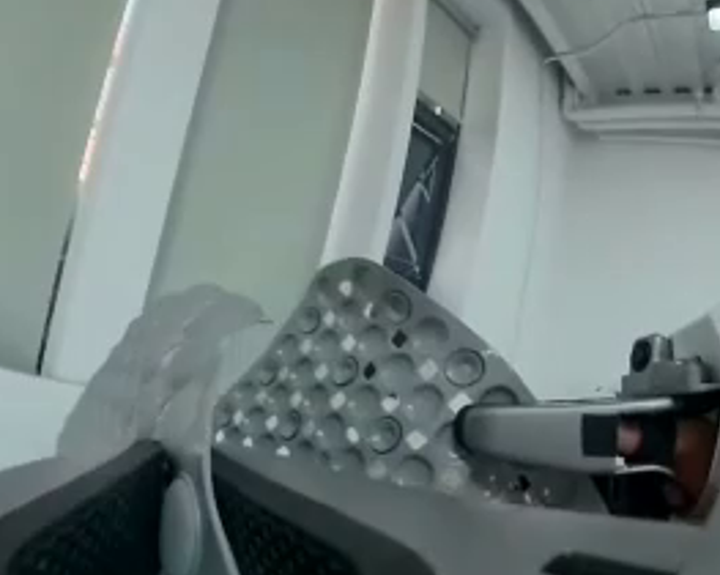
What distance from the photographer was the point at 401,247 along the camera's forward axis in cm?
244.9

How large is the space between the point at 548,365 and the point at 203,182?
10.508ft

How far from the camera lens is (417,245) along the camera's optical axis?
8.067ft

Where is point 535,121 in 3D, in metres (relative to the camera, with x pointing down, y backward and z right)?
(-0.997, -2.691, 1.166)

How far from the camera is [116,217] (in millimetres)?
925

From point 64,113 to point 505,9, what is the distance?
2407mm

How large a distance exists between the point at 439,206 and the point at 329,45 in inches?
45.13

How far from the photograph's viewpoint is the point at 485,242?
2.380m

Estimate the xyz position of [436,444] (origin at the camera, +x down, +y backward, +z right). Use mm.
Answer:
(85, -240, 45)

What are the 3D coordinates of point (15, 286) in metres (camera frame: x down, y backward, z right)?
(0.019, -0.859, -0.910)

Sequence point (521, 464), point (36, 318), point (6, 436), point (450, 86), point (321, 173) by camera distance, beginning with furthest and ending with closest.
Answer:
point (450, 86), point (321, 173), point (36, 318), point (6, 436), point (521, 464)

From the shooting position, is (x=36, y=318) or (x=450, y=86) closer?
(x=36, y=318)

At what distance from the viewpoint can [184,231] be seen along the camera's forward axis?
123.6 cm

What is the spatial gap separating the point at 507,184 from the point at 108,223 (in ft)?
7.196

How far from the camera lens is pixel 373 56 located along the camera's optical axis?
1698mm

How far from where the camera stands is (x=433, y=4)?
2.054 m

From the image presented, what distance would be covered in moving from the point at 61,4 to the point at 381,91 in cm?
125.6

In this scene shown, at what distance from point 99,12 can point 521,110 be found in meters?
2.365

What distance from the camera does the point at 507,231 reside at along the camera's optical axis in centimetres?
256.4

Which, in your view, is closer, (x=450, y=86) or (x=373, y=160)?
(x=373, y=160)

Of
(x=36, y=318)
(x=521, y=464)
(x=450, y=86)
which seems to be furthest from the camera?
(x=450, y=86)

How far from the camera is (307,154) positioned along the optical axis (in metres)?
1.563

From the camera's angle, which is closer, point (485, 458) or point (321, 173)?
point (485, 458)
